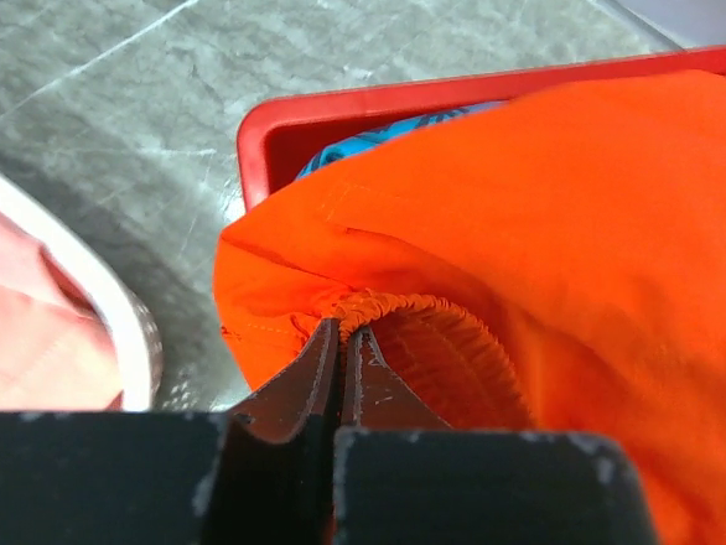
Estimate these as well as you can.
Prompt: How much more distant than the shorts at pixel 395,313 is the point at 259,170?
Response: About 6.0cm.

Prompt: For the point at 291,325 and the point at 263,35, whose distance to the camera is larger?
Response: The point at 263,35.

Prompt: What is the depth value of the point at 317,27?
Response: About 29.4cm.

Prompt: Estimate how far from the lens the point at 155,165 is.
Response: About 29.0cm.

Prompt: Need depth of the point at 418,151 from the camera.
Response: About 17.8cm.

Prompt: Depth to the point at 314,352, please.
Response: About 11.4cm.

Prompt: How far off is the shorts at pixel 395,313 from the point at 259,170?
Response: About 10.0cm.

